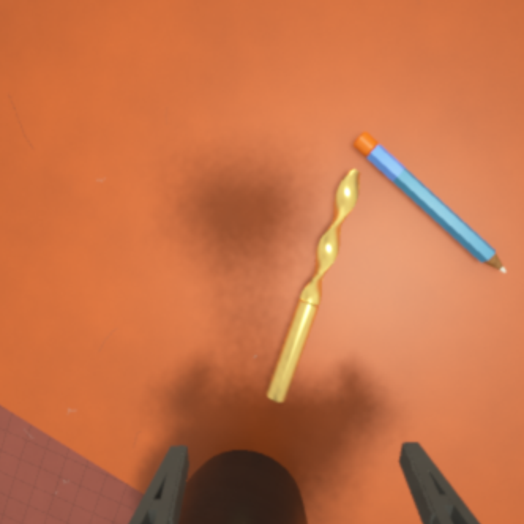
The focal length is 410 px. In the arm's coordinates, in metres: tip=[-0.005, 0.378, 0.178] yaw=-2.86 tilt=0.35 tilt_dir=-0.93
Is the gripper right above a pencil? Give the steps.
Pencil: pixel (426, 201)
Going straight down, the gripper lands at: (302, 371)
Error right in the picture: about 0.056 m
Error up in the picture: about 0.084 m
Picture right, in the arm's axes = (cos(yaw), sin(yaw)) = (cos(-2.86), sin(-2.86)) = (-0.961, -0.278)
Picture up, in the arm's axes = (-sin(yaw), cos(yaw)) = (0.278, -0.961)
Move = error right * picture right + error up * picture up = 0.056 * (-0.961, -0.278) + 0.084 * (0.278, -0.961) = (-0.030, -0.096) m
Target = tip + move = (-0.005, 0.378) + (-0.030, -0.096) = (-0.035, 0.282) m
Length of the move = sqrt((-0.030)^2 + (-0.096)^2) = 0.101 m
Lined up (within 0.02 m)? 0.101 >= 0.02, so no
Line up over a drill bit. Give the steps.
Drill bit: pixel (313, 292)
Going straight down, the gripper lands at: (302, 371)
Error right in the picture: about 0.006 m
Error up in the picture: about 0.042 m
Picture right, in the arm's axes = (cos(yaw), sin(yaw)) = (cos(-2.86), sin(-2.86)) = (-0.961, -0.278)
Picture up, in the arm's axes = (-sin(yaw), cos(yaw)) = (0.278, -0.961)
Move = error right * picture right + error up * picture up = 0.006 * (-0.961, -0.278) + 0.042 * (0.278, -0.961) = (0.006, -0.042) m
Target = tip + move = (-0.005, 0.378) + (0.006, -0.042) = (0.001, 0.336) m
Length of the move = sqrt(0.006^2 + (-0.042)^2) = 0.042 m
Lined up to begin with (within 0.02 m)? 0.042 >= 0.02, so no
